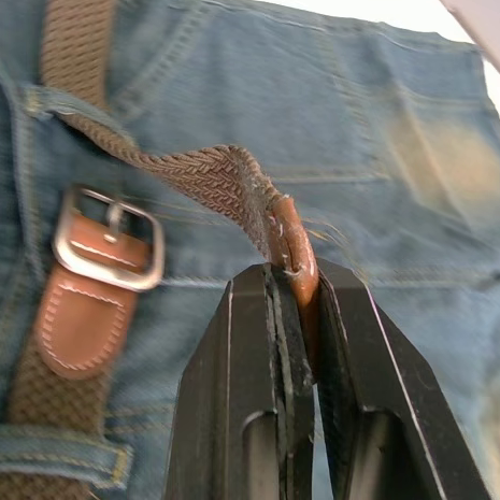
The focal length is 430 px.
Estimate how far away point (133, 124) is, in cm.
22.5
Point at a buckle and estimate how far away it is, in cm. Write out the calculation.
Position in the image: (139, 282)
Opposite edges: (58, 222), (164, 256)
Size in pixels = sqrt((164 - 58)^2 + (256 - 222)^2) = 111 px
Actual size ≈ 4.3 cm
Distance = focal length * actual size / size in pixels = 430 * 4.3 / 111 = 16.7 cm
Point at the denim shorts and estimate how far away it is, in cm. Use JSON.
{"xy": [368, 118], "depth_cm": 34.7}
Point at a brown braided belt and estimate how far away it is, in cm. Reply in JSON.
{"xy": [277, 226], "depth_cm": 8.9}
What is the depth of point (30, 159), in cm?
17.3
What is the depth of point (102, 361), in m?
0.152
